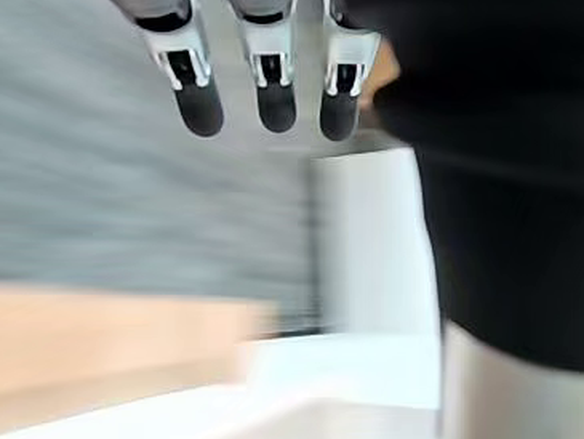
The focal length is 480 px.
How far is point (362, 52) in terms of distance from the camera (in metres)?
0.185

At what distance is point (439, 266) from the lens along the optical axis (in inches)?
4.61

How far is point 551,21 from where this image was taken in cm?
6.4

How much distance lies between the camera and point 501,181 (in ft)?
0.268

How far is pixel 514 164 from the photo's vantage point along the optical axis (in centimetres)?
7.7

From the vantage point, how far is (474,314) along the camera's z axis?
0.376 feet

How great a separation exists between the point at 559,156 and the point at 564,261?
0.024 meters

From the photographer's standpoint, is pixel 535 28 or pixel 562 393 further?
pixel 562 393

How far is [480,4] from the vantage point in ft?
0.218

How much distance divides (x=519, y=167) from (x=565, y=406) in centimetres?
8.6

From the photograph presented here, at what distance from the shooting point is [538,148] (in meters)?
0.074

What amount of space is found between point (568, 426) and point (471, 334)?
0.117ft

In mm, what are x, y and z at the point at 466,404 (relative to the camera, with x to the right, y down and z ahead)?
(52, 54, 147)

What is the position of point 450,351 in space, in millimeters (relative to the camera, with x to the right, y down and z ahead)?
(48, 39, 148)

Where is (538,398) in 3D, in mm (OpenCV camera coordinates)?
(66, 47, 132)

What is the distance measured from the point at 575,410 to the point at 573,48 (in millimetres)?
104

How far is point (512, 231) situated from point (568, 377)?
62 mm

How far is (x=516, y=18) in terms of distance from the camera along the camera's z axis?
0.066 m

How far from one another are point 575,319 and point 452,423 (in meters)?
0.070
